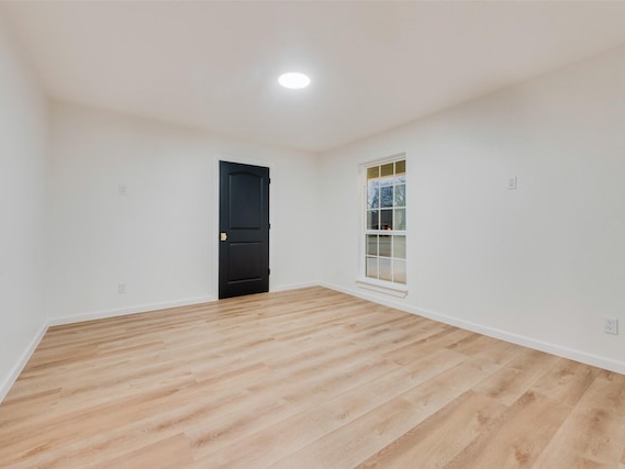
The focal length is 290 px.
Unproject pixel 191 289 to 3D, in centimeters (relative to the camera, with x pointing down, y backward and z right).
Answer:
(76, -404, -167)

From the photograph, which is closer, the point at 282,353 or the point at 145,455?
the point at 145,455

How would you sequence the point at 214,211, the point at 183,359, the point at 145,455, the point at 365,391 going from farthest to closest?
the point at 214,211
the point at 183,359
the point at 365,391
the point at 145,455

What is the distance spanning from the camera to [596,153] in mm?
2198

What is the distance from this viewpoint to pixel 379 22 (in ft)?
6.29

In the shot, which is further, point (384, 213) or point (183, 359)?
point (384, 213)

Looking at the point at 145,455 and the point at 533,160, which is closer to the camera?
the point at 145,455

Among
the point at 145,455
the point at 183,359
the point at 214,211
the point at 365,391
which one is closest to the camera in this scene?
the point at 145,455

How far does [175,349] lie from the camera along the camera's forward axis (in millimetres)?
2571

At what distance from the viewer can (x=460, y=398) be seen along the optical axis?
5.92 feet

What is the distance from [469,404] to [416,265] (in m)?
2.01

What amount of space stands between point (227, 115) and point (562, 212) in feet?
11.8

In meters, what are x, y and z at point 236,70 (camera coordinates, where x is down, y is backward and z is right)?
(-1.43, -2.54, -0.66)

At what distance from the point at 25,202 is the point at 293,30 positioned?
2456 millimetres

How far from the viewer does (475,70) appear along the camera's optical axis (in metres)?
2.46

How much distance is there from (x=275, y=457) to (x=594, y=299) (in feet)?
8.58

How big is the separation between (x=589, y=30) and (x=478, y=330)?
2618 mm

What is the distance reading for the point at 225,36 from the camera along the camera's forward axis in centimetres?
210

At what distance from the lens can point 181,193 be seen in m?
3.95

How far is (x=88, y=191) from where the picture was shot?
3.36 m

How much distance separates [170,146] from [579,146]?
4.36 m

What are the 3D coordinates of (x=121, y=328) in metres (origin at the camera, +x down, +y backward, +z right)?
(0.99, -3.08, -2.00)

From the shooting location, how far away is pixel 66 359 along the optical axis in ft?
7.84
